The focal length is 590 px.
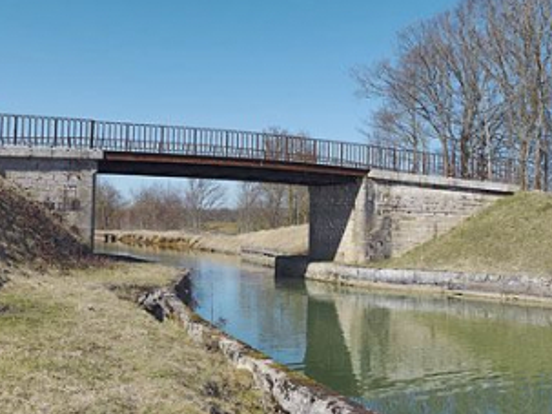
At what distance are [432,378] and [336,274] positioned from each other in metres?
17.5

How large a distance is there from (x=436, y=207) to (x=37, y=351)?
2541cm

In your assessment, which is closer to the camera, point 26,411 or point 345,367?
point 26,411

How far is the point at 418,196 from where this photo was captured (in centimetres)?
2907

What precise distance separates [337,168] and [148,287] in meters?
15.6

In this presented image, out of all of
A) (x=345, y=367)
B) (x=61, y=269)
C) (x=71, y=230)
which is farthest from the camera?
(x=71, y=230)

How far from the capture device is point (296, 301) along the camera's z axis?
2162cm

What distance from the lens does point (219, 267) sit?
3699 centimetres

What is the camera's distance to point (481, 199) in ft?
98.9

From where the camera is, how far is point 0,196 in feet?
53.5

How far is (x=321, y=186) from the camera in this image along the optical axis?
103 feet

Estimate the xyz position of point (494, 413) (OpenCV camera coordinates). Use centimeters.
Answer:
(320, 302, 837)

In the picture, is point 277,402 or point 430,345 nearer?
point 277,402

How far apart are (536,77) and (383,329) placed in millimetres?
25904

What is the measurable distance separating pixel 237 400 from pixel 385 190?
23.1 metres

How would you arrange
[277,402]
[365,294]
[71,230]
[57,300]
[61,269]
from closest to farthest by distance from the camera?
[277,402] < [57,300] < [61,269] < [71,230] < [365,294]

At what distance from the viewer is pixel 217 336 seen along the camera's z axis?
8.88m

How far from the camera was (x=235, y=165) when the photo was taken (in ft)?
81.4

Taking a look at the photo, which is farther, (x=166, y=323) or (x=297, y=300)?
(x=297, y=300)

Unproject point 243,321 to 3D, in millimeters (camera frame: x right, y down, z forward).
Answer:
(-918, 3259, 16531)

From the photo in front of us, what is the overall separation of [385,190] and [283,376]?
22.7 meters

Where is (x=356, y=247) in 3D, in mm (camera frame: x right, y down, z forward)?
(3872, 1968, 28249)

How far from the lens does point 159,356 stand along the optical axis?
6.75 meters
